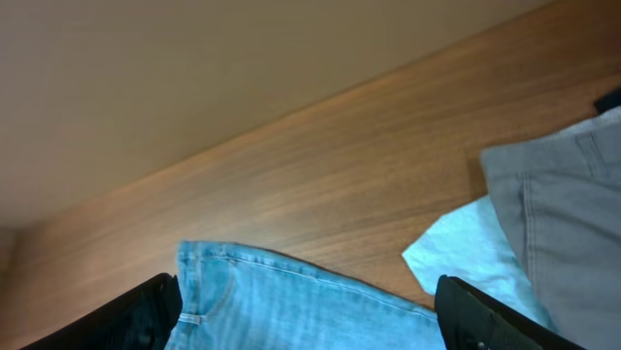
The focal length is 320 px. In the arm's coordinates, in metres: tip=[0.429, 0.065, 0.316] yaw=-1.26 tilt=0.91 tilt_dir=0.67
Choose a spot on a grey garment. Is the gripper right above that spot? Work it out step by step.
Grey garment: at (572, 224)
Where the gripper would land: (421, 304)
Gap right in the image: about 0.152 m
Gap up in the image: about 0.071 m
Image right, in the arm's axes = (cos(yaw), sin(yaw)) = (cos(-1.26), sin(-1.26)) = (0.306, -0.952)
Image up, in the arm's axes = (-sin(yaw), cos(yaw)) = (0.952, 0.306)
Move = gap right * image right + gap up * image up = 0.152 * (0.306, -0.952) + 0.071 * (0.952, 0.306) = (0.114, -0.123) m
New position = tip + move = (0.429, 0.065) + (0.114, -0.123) = (0.543, -0.058) m
Distance to move = sqrt(0.114^2 + (-0.123)^2) = 0.168 m
Lined up (within 0.02 m)? 0.168 >= 0.02, so no
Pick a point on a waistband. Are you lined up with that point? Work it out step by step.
Waistband: at (269, 260)
Where the gripper would land: (421, 304)
Gap right in the image: about -0.212 m
Gap up in the image: about 0.062 m
Image right, in the arm's axes = (cos(yaw), sin(yaw)) = (cos(-1.26), sin(-1.26)) = (0.306, -0.952)
Image up, in the arm's axes = (-sin(yaw), cos(yaw)) = (0.952, 0.306)
Move = gap right * image right + gap up * image up = -0.212 * (0.306, -0.952) + 0.062 * (0.952, 0.306) = (-0.006, 0.221) m
New position = tip + move = (0.429, 0.065) + (-0.006, 0.221) = (0.423, 0.286) m
Distance to move = sqrt((-0.006)^2 + 0.221^2) = 0.221 m
Lined up (within 0.02 m)? 0.221 >= 0.02, so no
